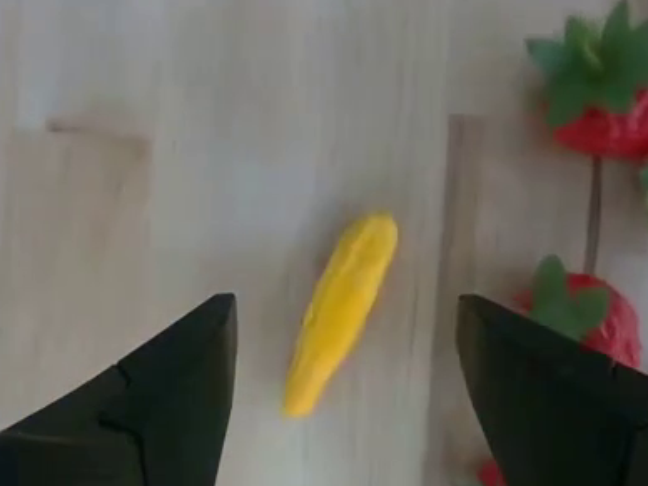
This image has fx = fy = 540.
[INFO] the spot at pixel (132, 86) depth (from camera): 160 mm
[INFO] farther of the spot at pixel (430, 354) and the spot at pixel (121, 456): the spot at pixel (430, 354)
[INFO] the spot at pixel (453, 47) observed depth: 160 mm
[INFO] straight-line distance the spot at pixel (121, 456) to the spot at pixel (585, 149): 139 mm
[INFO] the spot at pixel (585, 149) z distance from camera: 147 mm
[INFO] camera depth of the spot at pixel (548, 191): 163 mm
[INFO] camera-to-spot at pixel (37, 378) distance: 164 mm
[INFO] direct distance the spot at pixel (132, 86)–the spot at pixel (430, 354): 120 mm
